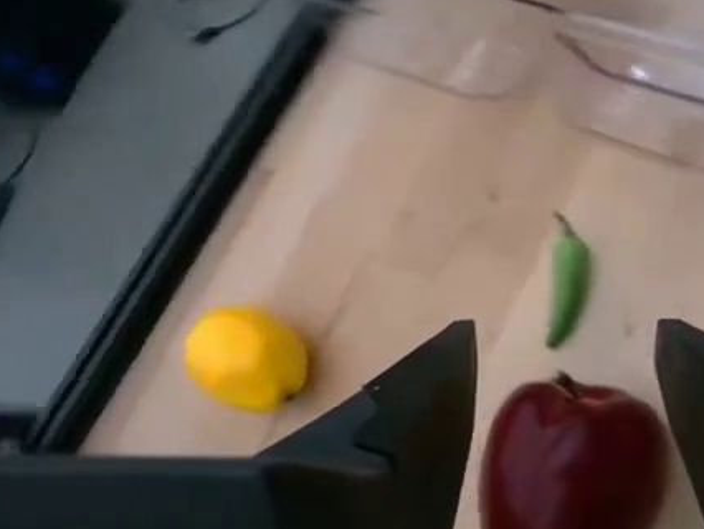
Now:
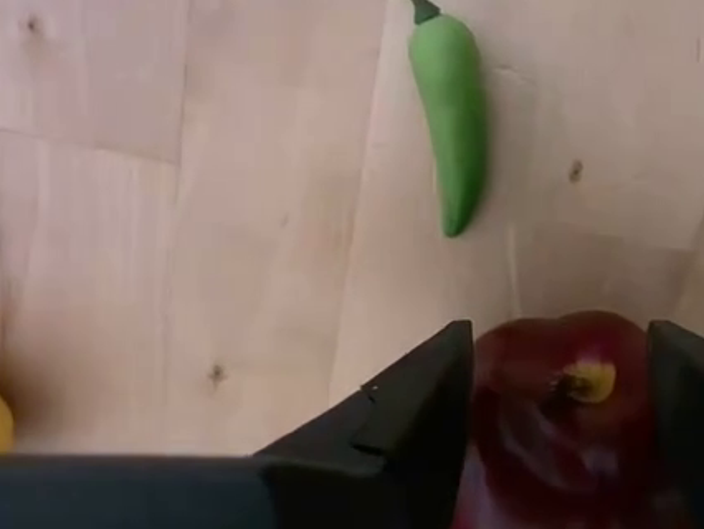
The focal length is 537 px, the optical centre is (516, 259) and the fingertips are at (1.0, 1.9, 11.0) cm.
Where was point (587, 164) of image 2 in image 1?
[636, 329]
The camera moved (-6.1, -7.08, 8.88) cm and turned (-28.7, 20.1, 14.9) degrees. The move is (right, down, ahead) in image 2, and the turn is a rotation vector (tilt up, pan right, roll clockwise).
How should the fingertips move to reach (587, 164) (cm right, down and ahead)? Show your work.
Match in image 1: (636, 329)
Lens distortion: small
Without the rotation = (636, 329) rotated by (28.7, -20.1, -14.9) degrees = (422, 41)
Disparity in x = 422 − 587 = -165 px
Pixels from centre = 422 − 516 = -94 px
Depth = (focal length × move right − pixels from centre × move ahead) / disparity = (537 × (-6.1) − (-94) × 8.88) / (-165) = (-3275.7 − (-834.72)) / (-165) = -2440.98 / (-165) = 14.8 cm
Right of the camera = (x − centre x) × depth / focal length = (587 − 516) × 14.8 / 537 = 2.0 cm
Down from the camera = (y − centre y) × depth / focal length = (164 − 259) × 14.8 / 537 = -2.6 cm
Offset = (right, down, depth) − fingertips = (2.0, -2.6, 14.8) − (1.0, 1.9, 11.0) = (1.0, -4.5, 3.8) cm
Between the fingers? no
